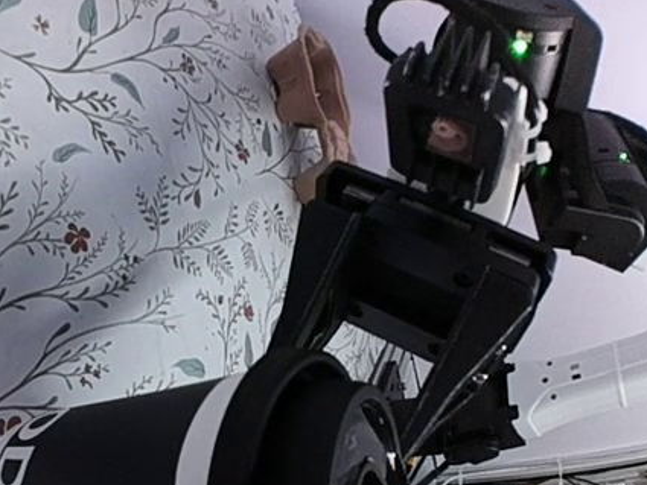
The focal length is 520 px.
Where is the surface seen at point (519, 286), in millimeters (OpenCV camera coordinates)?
(69, 15, 172)

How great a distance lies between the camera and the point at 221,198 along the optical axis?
1.060 feet

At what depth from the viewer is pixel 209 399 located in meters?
0.107

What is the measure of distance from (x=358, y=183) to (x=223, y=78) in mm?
196

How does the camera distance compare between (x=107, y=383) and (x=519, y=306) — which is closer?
(x=519, y=306)

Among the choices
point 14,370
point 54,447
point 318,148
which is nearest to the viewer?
point 54,447

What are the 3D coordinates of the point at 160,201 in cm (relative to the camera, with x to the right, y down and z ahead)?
(-8.5, -2.2, 26.1)

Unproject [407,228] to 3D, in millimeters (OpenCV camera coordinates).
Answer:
(31, -5, 189)

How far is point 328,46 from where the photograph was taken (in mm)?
468

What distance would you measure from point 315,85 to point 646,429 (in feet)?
2.197

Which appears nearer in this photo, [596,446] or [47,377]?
[47,377]

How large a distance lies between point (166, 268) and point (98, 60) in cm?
11.4

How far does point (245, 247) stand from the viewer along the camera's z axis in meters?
0.340

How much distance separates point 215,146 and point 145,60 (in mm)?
77

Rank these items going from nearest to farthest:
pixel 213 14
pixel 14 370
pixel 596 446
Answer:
1. pixel 14 370
2. pixel 213 14
3. pixel 596 446

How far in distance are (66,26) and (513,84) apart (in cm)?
20.3

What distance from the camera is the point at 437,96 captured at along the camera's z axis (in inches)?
5.09

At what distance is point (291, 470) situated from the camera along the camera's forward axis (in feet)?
0.297

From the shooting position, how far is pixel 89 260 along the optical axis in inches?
8.07

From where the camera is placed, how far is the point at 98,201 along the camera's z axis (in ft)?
0.713

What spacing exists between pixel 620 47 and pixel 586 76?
0.432 meters

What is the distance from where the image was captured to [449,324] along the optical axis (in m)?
0.215

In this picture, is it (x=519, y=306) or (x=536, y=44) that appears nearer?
(x=519, y=306)
